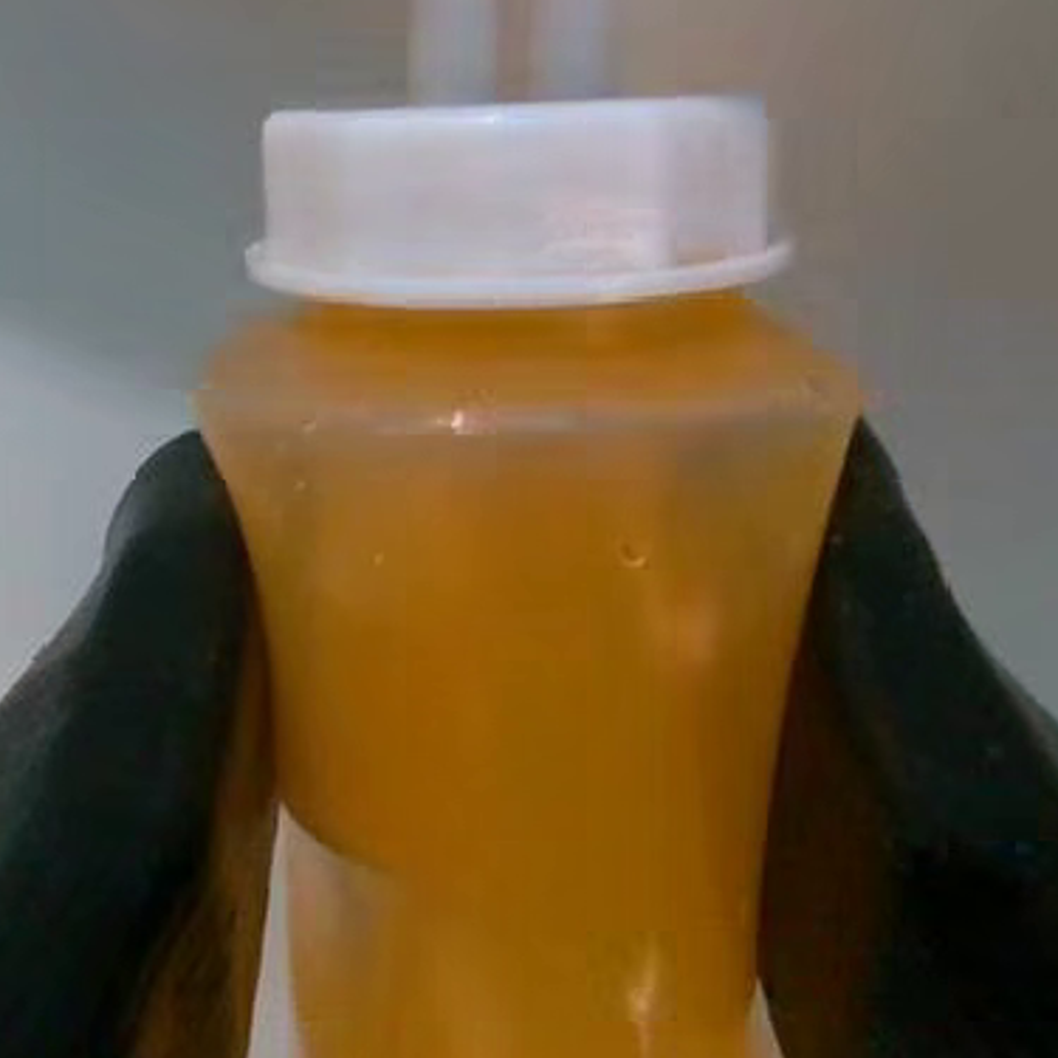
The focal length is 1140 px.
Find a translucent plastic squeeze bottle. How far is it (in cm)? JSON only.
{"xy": [529, 461], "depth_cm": 7.0}
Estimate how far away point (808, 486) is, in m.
0.067
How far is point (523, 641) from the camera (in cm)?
6.6
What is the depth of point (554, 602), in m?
0.066
